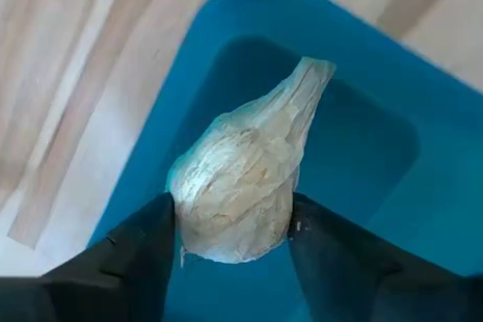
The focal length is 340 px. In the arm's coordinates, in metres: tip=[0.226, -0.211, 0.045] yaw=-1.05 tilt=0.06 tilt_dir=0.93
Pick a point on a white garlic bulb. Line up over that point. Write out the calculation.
White garlic bulb: at (245, 170)
Spot straight below the gripper: (234, 211)
Offset right in the image ≈ 0.002 m
Offset up in the image ≈ 0.017 m
Image right, in the arm's axes = (cos(yaw), sin(yaw)) = (cos(-1.05), sin(-1.05)) = (0.498, -0.867)
Image up, in the arm's axes = (-sin(yaw), cos(yaw)) = (0.867, 0.498)
Move = offset right · image right + offset up · image up = 0.002 · (0.498, -0.867) + 0.017 · (0.867, 0.498) = (0.016, 0.007) m
Goal = tip + move = (0.226, -0.211) + (0.016, 0.007) = (0.242, -0.204) m
Length of the move = √(0.016² + 0.007²) = 0.017 m
Lined up before the move (within 0.02 m)? 0.017 < 0.02, so yes
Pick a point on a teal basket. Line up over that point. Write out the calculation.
Teal basket: at (409, 202)
Spot straight below the gripper: (234, 211)
Offset right in the image ≈ 0.089 m
Offset up in the image ≈ -0.021 m (measured in the arm's xy plane; from this camera angle, the point appears above the landing spot)
Image right, in the arm's axes = (cos(yaw), sin(yaw)) = (cos(-1.05), sin(-1.05)) = (0.498, -0.867)
Image up, in the arm's axes = (-sin(yaw), cos(yaw)) = (0.867, 0.498)
Move = offset right · image right + offset up · image up = 0.089 · (0.498, -0.867) + (-0.021) · (0.867, 0.498) = (0.026, -0.088) m
Goal = tip + move = (0.226, -0.211) + (0.026, -0.088) = (0.252, -0.299) m
Length of the move = √(0.026² + (-0.088)²) = 0.092 m
Lined up before the move (within 0.02 m)? 0.092 ≥ 0.02, so no
